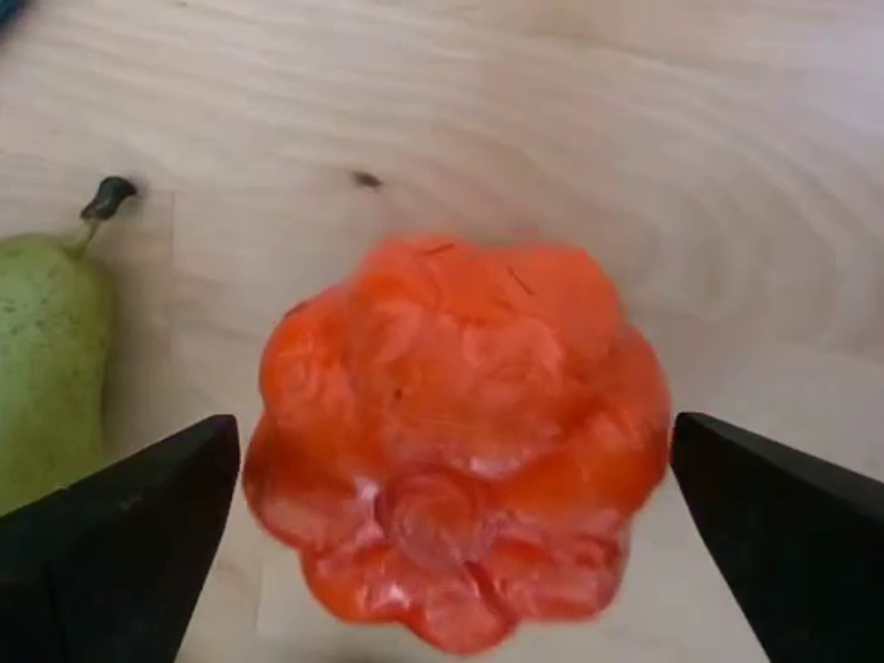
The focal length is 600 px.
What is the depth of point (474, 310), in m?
0.090
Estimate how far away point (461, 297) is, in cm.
9.2
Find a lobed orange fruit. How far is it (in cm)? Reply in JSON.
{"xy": [453, 439], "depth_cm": 8.9}
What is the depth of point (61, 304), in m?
0.137
